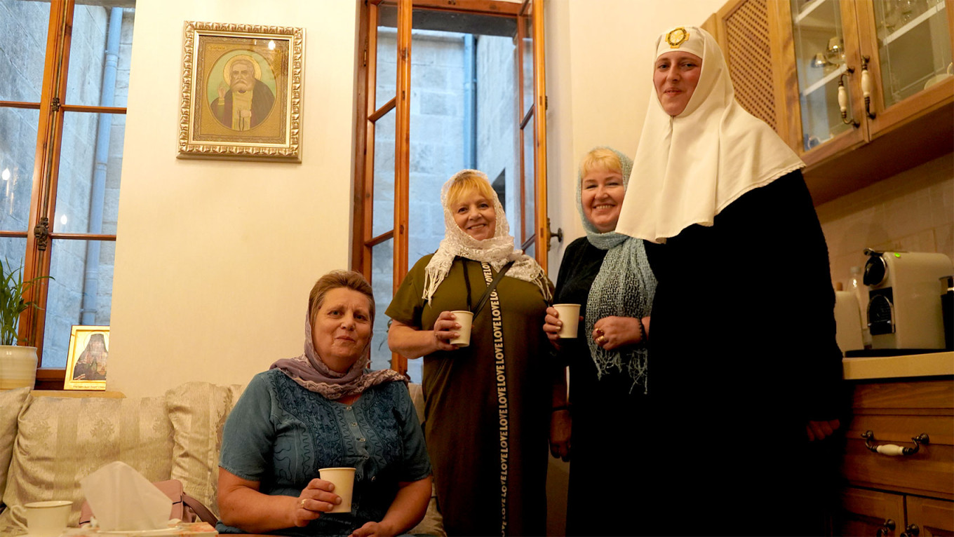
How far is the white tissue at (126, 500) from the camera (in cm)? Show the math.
Endpoints: (84, 498), (170, 498)
True size ≈ 13.6 cm
Size in the image = 170 - 84 = 86 px
Focal length ≈ 720 px
Distance = focal length · true size / size in the image = 720 · 13.6 / 86 = 113.9 cm
